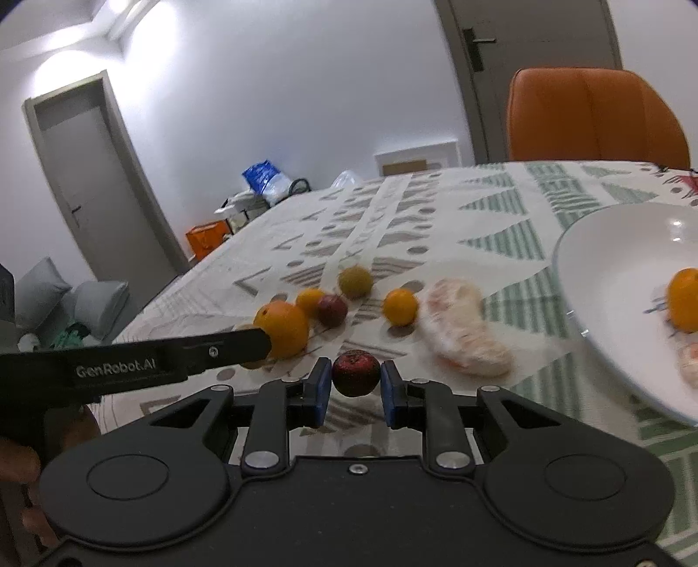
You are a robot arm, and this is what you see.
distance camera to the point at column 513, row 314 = 0.192m.
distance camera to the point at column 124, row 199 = 2.063m.
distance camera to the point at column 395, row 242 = 0.310m.
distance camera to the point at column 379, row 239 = 0.323m.
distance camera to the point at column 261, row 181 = 1.836m.
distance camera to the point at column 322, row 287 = 0.292m.
